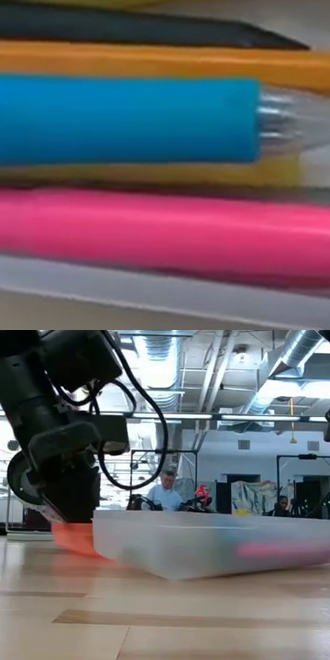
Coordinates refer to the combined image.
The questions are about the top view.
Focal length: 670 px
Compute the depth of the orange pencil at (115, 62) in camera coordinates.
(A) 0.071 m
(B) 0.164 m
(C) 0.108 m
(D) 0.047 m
C
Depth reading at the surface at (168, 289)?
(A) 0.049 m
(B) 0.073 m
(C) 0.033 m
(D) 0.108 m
D
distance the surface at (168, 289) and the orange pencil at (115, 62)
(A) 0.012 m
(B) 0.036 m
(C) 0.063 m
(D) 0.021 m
B
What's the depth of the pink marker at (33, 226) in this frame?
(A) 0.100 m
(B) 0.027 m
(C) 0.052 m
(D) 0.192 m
A
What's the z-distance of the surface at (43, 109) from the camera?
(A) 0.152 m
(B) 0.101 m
B
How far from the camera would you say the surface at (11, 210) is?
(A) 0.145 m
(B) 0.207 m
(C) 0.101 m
C
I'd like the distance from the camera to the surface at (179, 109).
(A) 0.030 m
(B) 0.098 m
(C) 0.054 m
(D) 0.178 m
B
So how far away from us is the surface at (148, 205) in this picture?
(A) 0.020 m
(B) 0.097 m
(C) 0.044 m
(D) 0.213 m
B
